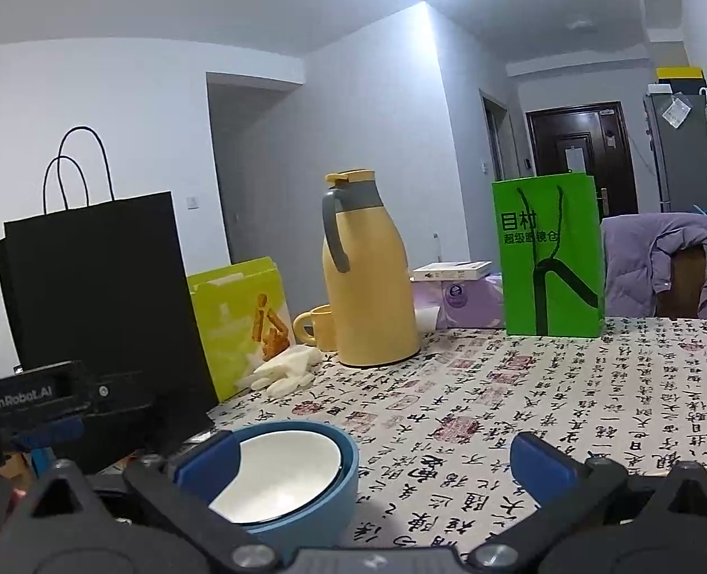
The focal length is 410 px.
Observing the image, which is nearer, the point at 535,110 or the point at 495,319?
the point at 495,319

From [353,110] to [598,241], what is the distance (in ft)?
10.34

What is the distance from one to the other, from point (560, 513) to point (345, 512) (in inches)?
8.39

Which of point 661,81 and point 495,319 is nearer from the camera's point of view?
point 495,319

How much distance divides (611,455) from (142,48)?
3455 millimetres

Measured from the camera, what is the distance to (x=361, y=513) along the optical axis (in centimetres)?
30.6

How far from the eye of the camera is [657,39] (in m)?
2.48

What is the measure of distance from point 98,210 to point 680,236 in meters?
1.45

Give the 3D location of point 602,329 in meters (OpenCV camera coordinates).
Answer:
(0.440, 0.065, 0.636)

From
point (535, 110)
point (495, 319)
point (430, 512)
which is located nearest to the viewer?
point (430, 512)

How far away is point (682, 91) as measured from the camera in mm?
2121

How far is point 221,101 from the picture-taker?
12.971 feet

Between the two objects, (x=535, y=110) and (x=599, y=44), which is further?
(x=535, y=110)

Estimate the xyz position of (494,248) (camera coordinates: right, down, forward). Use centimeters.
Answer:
(122.8, -36.0, 348.0)

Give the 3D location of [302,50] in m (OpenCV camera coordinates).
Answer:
(-0.506, -2.288, 3.492)

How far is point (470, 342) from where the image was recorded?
2.289 feet

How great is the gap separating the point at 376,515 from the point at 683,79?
11.763ft

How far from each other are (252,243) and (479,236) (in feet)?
8.19

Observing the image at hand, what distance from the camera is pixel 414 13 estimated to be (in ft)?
9.31

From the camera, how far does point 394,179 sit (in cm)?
327.8

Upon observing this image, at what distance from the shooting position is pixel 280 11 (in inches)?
107.07

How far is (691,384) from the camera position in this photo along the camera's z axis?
37.8 cm

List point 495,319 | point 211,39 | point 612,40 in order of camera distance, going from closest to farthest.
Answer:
point 495,319
point 211,39
point 612,40
